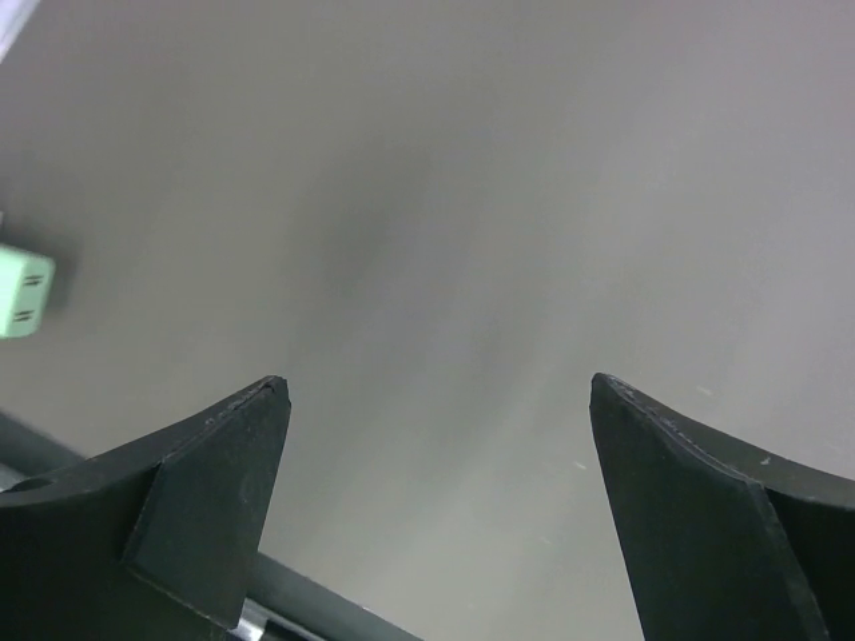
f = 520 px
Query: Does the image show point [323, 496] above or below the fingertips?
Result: below
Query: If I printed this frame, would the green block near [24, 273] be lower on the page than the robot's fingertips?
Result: no
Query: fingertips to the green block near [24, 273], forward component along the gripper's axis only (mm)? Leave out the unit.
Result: 92
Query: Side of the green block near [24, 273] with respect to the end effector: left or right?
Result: left
